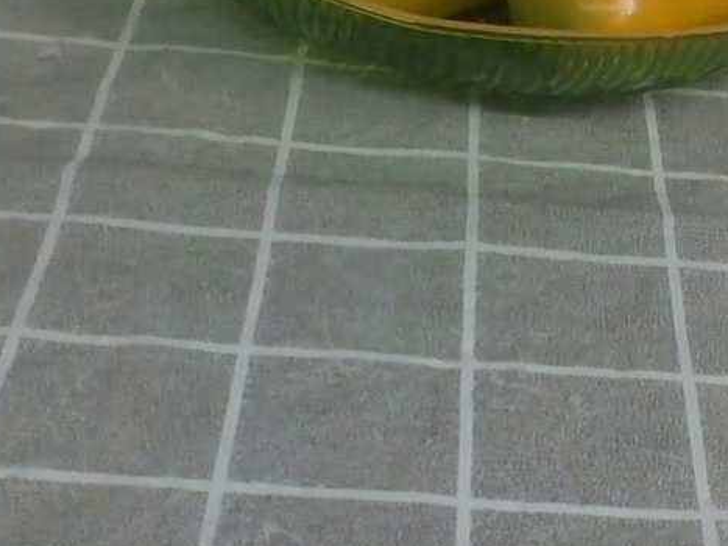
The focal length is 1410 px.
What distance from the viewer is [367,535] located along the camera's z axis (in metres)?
0.270

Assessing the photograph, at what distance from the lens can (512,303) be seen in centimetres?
32.3

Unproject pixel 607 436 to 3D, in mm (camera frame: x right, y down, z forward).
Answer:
(51, 34, 291)

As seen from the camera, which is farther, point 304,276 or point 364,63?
point 364,63

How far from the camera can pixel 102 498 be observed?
276 mm

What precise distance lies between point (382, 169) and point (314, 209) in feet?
0.080

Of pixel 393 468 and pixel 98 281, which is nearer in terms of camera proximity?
pixel 393 468

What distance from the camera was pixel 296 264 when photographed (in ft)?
1.088

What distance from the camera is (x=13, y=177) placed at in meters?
0.354

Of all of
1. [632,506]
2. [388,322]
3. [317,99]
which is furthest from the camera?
[317,99]

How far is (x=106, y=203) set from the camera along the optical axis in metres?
0.346

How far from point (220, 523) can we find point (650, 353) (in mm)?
104

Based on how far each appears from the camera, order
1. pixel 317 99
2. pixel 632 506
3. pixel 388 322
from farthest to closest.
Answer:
pixel 317 99, pixel 388 322, pixel 632 506

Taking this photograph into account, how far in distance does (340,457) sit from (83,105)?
0.141 meters

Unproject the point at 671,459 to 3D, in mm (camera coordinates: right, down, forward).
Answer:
(63, 38, 286)

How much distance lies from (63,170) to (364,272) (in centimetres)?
8.2

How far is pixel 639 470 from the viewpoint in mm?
283

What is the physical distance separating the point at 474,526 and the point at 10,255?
0.423 feet

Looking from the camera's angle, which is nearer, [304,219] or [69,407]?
[69,407]

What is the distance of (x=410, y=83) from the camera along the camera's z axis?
39.1cm

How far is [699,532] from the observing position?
10.67 inches

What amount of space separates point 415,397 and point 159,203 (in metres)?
0.088

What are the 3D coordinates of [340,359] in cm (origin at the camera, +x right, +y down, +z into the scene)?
(-0.5, 1.9, 30.7)
